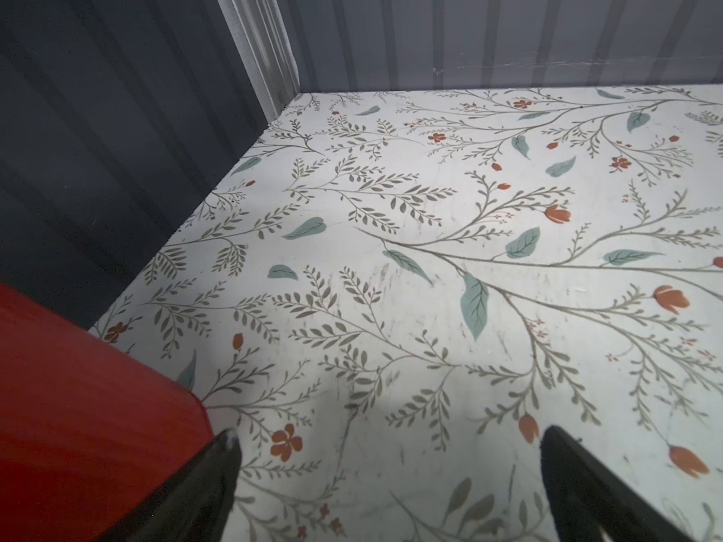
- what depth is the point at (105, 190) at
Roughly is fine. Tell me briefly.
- About 262 millimetres from the camera.
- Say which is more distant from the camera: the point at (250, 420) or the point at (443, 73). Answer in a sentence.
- That would be the point at (443, 73).
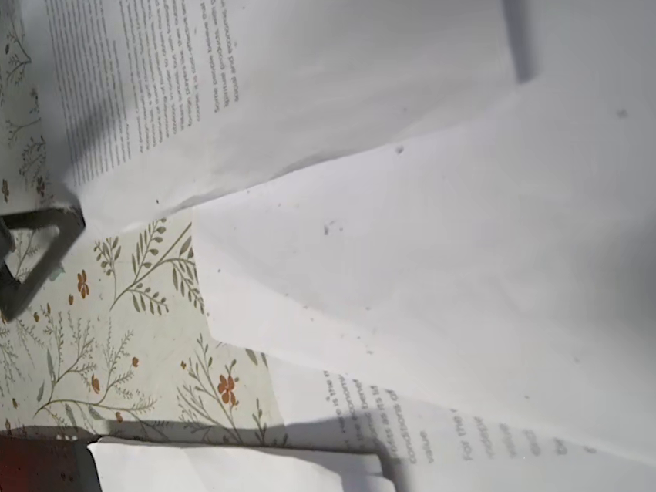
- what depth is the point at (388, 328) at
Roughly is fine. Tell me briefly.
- About 167 millimetres from the camera.
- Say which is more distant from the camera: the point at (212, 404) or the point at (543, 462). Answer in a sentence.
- That would be the point at (212, 404).
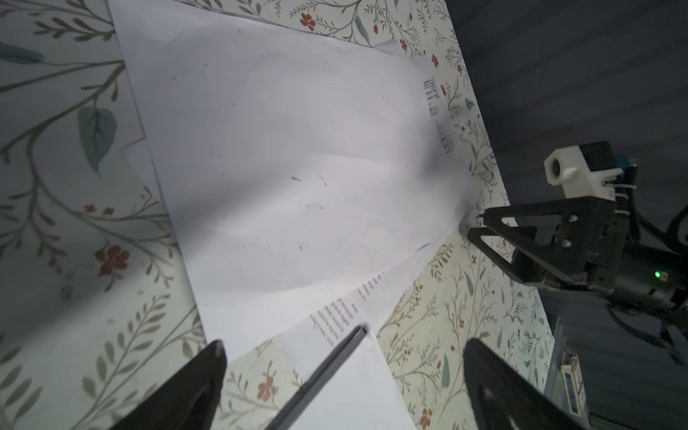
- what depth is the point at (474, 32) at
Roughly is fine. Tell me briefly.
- About 439 millimetres from the camera.
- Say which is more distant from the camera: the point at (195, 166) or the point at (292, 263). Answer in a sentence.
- That would be the point at (292, 263).
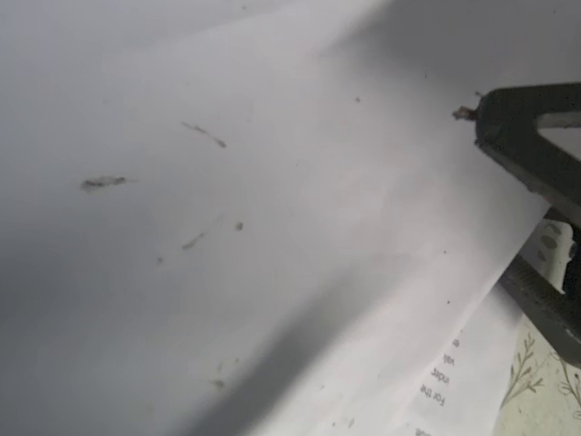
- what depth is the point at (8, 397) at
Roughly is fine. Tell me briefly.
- About 95 millimetres from the camera.
